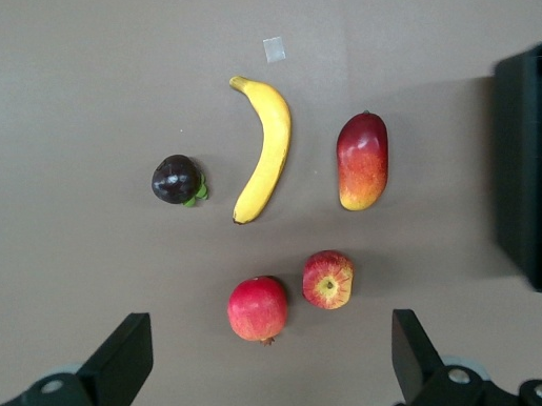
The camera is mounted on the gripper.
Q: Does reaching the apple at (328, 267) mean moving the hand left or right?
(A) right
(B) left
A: A
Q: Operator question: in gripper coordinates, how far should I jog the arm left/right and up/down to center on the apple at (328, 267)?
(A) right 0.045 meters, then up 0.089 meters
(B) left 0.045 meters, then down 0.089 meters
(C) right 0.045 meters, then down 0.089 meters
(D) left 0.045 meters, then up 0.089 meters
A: C
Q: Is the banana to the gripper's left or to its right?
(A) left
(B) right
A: A
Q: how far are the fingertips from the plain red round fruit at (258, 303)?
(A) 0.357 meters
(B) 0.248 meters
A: A
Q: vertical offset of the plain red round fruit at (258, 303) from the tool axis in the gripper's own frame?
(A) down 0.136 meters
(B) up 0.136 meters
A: A
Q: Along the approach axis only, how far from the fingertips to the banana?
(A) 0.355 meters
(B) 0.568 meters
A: A
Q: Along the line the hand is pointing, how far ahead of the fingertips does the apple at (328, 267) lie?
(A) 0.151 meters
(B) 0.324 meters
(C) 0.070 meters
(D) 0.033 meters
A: B
